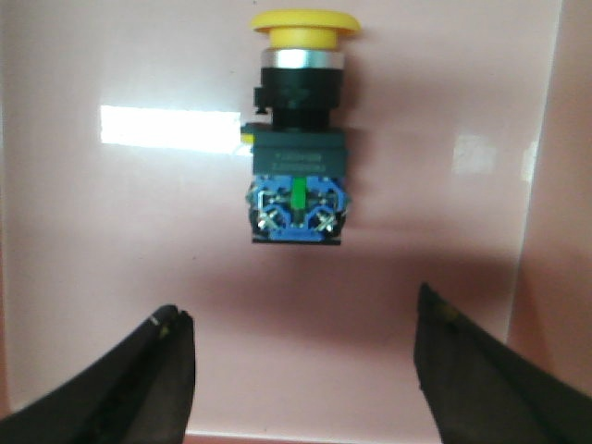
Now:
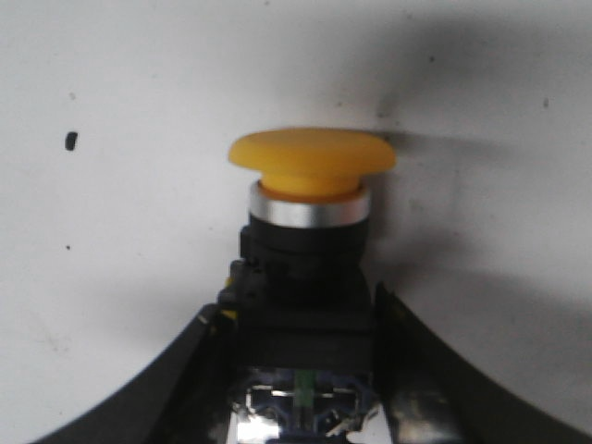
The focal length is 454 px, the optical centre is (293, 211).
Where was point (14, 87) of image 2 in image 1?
out of view
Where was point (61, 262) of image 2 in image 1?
out of view
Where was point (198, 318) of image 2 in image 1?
on the gripper
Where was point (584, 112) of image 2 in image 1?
out of view
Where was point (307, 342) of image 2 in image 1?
moved
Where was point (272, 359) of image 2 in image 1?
moved
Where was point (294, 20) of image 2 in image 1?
out of view
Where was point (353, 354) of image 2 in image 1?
moved
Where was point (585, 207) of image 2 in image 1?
out of view
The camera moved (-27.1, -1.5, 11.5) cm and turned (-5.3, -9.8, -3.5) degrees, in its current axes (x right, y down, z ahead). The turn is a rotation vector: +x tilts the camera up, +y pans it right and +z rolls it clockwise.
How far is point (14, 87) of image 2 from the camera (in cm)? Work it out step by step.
Same point in image 1: out of view, so can't triangulate
Depth by eye ≈ 14.1 cm
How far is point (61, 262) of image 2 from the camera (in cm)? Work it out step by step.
Same point in image 1: out of view, so can't triangulate
Depth by eye ≈ 15.5 cm
